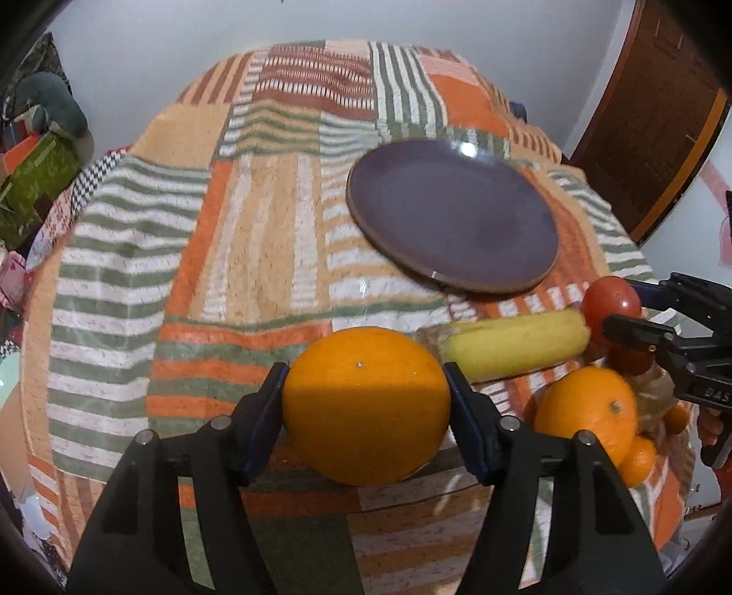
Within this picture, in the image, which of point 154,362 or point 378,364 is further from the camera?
point 154,362

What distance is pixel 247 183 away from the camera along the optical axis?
23.0 centimetres

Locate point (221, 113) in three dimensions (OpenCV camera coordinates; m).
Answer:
(-0.179, -0.223, 0.258)

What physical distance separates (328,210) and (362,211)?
0.030 m

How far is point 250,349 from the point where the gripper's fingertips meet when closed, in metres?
0.070

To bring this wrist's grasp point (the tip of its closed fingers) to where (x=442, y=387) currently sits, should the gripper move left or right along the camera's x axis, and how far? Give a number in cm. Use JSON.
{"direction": "right", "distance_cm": 2.7}

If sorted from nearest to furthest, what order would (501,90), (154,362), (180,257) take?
(154,362) < (180,257) < (501,90)

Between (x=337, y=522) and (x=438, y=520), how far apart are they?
0.046 m

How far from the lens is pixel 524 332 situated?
131 millimetres

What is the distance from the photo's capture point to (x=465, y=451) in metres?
0.077

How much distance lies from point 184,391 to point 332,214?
16.1 cm

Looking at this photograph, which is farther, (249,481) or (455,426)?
(455,426)

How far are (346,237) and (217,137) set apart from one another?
0.213 meters

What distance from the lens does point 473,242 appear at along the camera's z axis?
20.8cm

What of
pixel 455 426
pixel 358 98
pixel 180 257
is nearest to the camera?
pixel 455 426

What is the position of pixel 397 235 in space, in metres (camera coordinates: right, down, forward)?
(0.022, -0.043, 0.197)

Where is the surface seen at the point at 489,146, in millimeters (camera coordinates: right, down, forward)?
(183, -222, 349)

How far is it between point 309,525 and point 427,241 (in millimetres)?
193

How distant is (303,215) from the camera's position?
212 mm

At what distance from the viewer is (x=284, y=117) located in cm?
27.5

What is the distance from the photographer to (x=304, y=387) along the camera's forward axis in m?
0.090

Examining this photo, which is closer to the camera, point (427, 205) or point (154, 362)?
point (154, 362)

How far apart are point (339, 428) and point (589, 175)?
225.5 centimetres

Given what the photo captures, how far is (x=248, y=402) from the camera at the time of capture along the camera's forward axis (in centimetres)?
8.5

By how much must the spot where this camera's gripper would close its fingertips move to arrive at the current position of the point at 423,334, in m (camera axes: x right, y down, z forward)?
(0.029, -0.014, 0.013)

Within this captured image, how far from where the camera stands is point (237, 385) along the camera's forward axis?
0.440 feet

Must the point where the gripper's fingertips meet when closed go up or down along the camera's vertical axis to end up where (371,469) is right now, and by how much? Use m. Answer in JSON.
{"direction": "down", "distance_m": 0.025}
